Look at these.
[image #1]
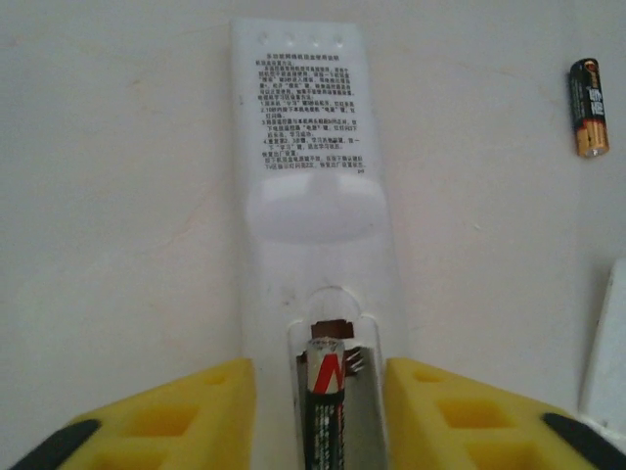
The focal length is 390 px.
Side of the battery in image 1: right.
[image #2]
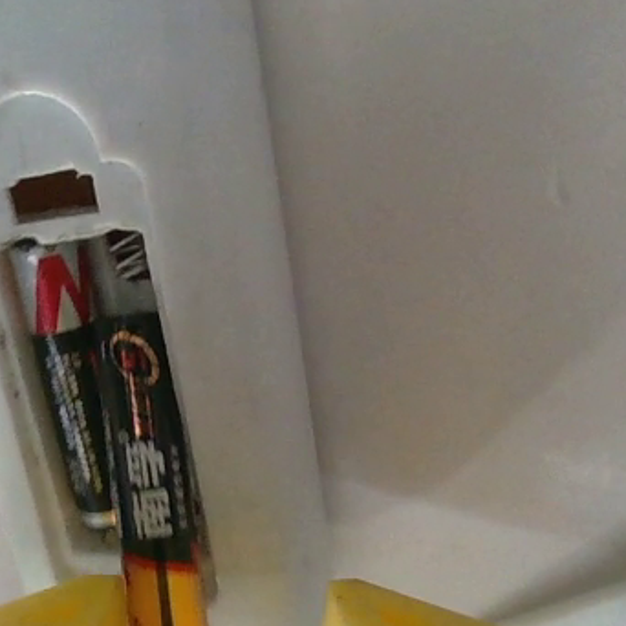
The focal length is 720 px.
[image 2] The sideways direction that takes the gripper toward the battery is left.
